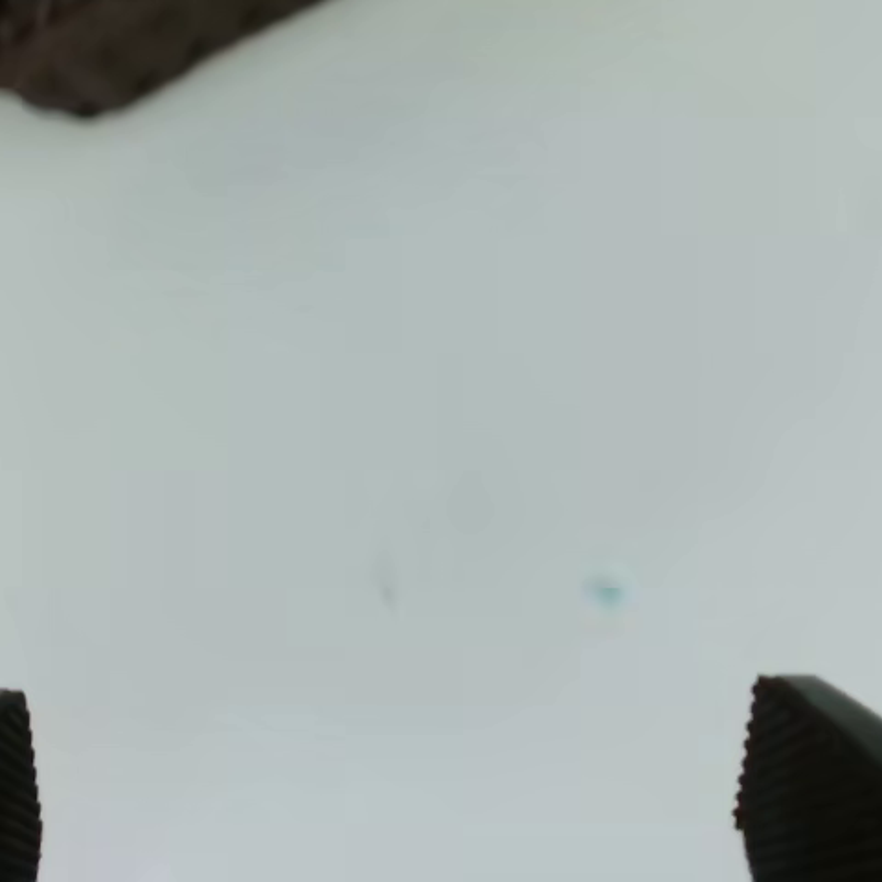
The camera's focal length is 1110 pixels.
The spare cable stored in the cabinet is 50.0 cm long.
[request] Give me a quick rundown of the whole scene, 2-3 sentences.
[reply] The view is mostly a plain, pale grey-white surface with a small teal spot and a faint grey mark on it. Part of a dark brown object comes in at the top left, too blurry to identify. Two dark, ridged gripper fingers show at the lower left and lower right edges.
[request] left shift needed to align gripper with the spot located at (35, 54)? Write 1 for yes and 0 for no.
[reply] 1
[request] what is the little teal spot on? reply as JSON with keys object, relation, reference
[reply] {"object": "small teal spot", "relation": "on", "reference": "pale surface"}
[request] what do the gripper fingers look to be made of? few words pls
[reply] Ridged rubber or plastic, by the look of it
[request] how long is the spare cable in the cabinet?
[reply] The spare cable is 50.0 cm long.
